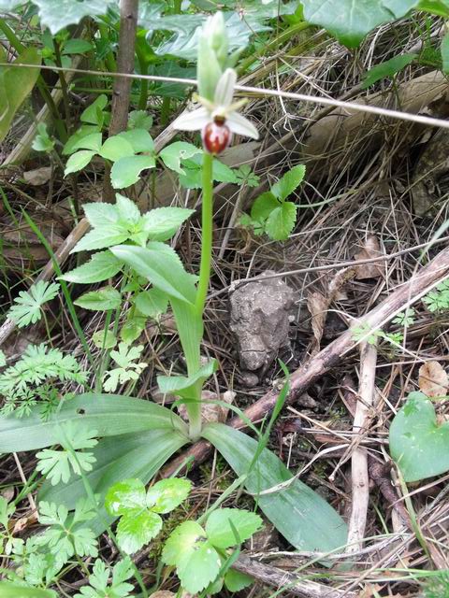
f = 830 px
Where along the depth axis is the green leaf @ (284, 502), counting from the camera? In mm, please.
396
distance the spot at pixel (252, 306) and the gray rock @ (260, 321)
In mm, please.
11
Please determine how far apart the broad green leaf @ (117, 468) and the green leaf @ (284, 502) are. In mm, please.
82
